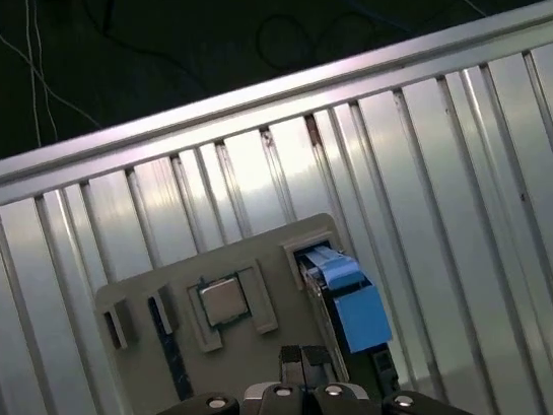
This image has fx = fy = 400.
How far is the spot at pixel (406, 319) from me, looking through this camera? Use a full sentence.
Relative to the camera, the spot at pixel (406, 319) sits at a depth of 0.342 m.
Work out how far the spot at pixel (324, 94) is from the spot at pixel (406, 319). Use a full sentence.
A string stretched from the spot at pixel (324, 94) to the spot at pixel (406, 319) would measure 0.204 m.
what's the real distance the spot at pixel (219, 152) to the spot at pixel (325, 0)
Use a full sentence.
The distance of the spot at pixel (219, 152) from the spot at pixel (325, 0) is about 1.025 m.
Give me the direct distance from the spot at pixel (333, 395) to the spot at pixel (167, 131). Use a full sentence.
The actual distance between the spot at pixel (333, 395) and the spot at pixel (167, 131) is close to 0.286 m.
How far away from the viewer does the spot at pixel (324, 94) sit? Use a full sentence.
Seen from the camera, the spot at pixel (324, 94) lies at a depth of 0.346 m.
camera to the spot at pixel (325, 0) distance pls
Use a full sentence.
The spot at pixel (325, 0) is at a depth of 1.184 m.
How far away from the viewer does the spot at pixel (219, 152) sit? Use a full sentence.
The spot at pixel (219, 152) lies at roughly 0.351 m from the camera.
